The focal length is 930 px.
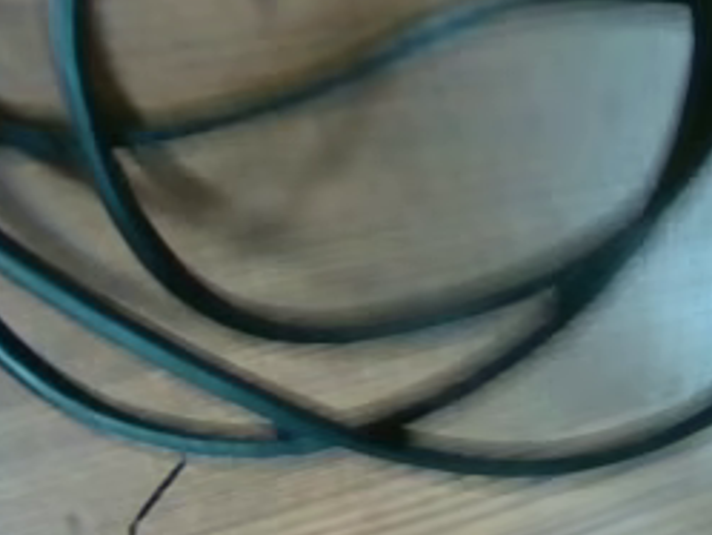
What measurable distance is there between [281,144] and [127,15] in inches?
1.45

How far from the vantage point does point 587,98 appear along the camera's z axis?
203 millimetres

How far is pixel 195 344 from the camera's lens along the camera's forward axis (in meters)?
0.20

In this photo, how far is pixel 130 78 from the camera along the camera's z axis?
174 millimetres

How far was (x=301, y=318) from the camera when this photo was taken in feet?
0.67

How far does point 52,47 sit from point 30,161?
0.070 feet

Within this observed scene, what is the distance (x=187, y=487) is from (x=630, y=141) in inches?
5.04

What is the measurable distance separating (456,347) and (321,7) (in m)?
0.09

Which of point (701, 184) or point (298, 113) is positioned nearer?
point (298, 113)

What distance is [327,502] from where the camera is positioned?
0.741 ft

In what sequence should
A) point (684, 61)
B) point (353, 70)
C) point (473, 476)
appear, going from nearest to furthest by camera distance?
1. point (353, 70)
2. point (684, 61)
3. point (473, 476)

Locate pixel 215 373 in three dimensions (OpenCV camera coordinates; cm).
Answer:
(-2.9, 2.3, 20.2)

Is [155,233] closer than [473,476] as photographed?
Yes

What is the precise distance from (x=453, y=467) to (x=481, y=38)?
0.11 metres

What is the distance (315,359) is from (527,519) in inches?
3.30

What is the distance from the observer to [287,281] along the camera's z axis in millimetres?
199

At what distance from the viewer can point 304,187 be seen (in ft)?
0.63

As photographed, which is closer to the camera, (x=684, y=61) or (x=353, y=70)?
(x=353, y=70)

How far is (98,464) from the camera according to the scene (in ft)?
0.67

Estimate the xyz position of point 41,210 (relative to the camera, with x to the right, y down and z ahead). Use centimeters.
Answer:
(-5.7, -1.0, 17.9)

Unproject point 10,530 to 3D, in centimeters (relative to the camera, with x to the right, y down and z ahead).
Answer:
(-7.2, 5.6, 20.4)

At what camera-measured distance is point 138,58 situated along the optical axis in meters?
0.17

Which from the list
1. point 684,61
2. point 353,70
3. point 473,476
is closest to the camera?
point 353,70
